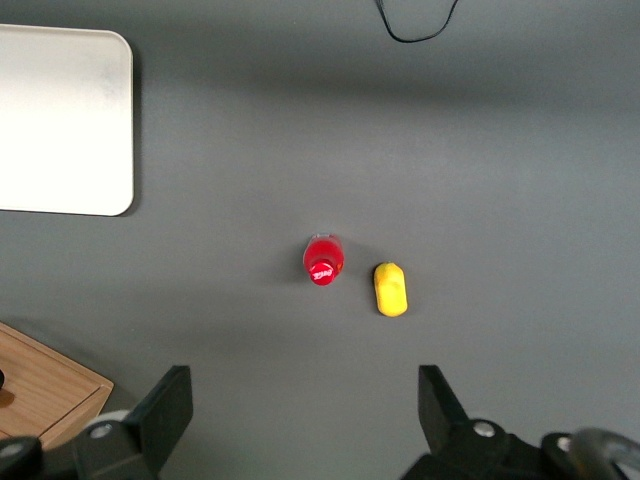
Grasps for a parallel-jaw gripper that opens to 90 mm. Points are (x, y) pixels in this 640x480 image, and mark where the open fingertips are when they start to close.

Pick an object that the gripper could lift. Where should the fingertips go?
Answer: [[297, 262], [345, 264]]

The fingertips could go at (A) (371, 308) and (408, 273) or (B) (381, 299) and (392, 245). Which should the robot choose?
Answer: A

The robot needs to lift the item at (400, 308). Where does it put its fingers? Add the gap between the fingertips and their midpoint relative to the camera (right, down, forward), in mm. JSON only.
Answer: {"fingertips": [[368, 289], [408, 285]], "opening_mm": 61, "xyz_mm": [96, 71, 585]}

